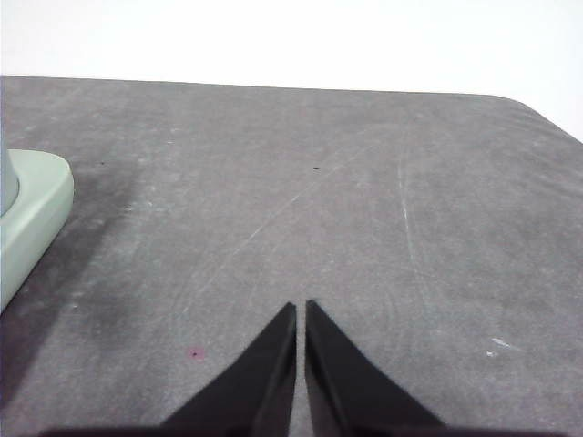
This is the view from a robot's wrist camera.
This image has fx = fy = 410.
**Question:** Tell me the distance from the viewpoint to the spot at (76,121).
(A) 514 millimetres
(B) 339 millimetres
**Answer:** A

**Question:** Can you estimate how far the spot at (26,232) is from the spot at (76,121)?
(A) 313 millimetres
(B) 807 millimetres
(C) 194 millimetres
(D) 502 millimetres
**Answer:** A

**Question:** How far from the camera would you say the spot at (160,145) is?
(A) 475 millimetres
(B) 1015 millimetres
**Answer:** A

**Question:** What's the distance between the spot at (240,259) and the spot at (160,145)?
(A) 225 millimetres
(B) 735 millimetres
(C) 407 millimetres
**Answer:** A

**Question:** For this image, determine the depth of the spot at (346,275).
(A) 647 millimetres
(B) 311 millimetres
**Answer:** B

**Question:** What's the z-distance of the spot at (442,363) from the camera?
(A) 250 millimetres
(B) 489 millimetres
(C) 957 millimetres
**Answer:** A

